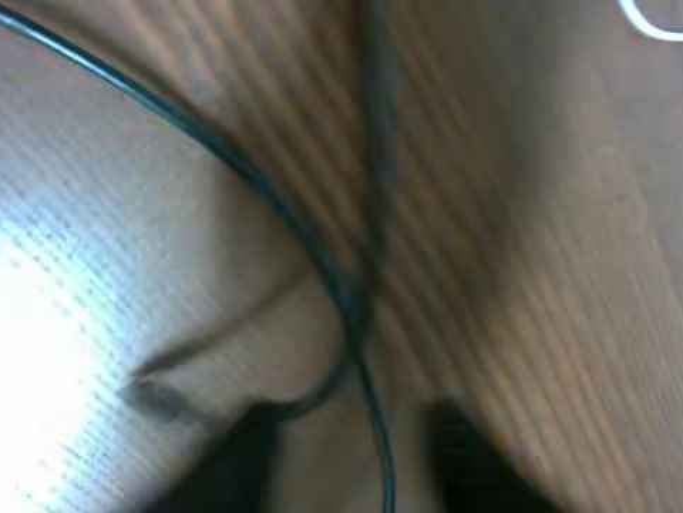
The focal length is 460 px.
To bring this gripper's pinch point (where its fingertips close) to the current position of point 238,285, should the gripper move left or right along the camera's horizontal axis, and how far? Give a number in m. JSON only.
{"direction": "left", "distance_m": 0.038}

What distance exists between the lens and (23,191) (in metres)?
0.14

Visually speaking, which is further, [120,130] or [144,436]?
[144,436]

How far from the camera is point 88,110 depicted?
13.6 cm

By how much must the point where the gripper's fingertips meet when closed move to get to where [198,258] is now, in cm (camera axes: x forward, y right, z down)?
(6.1, -4.9, -3.3)

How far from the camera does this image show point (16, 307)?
0.14 meters

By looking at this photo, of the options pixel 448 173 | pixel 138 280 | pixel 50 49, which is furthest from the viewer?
pixel 448 173

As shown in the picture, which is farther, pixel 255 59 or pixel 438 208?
pixel 438 208

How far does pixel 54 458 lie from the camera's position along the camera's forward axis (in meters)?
0.15

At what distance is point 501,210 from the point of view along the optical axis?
194 millimetres

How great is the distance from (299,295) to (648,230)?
0.18m

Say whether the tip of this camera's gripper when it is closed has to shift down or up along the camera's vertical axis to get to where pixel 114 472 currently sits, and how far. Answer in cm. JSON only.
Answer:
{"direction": "down", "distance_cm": 4.2}

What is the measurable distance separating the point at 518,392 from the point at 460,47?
6.21 inches

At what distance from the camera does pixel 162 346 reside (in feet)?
0.52

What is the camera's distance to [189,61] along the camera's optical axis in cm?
14.2

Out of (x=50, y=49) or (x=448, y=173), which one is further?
(x=448, y=173)

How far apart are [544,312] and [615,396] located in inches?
3.18

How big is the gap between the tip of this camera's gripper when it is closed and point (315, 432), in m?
0.10

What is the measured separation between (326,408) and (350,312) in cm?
4.1

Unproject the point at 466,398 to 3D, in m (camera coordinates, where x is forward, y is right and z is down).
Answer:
(0.210, 0.057, 0.065)

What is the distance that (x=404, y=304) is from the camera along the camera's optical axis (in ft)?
0.61

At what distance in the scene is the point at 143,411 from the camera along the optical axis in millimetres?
161

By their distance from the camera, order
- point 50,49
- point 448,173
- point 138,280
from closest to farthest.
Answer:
point 50,49
point 138,280
point 448,173

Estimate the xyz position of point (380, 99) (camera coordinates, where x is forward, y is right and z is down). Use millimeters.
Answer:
(165, 14, -56)

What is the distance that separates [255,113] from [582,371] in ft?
0.67

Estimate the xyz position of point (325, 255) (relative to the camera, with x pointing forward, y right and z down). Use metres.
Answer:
(0.171, -0.006, 0.000)

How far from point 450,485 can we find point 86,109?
13.6cm
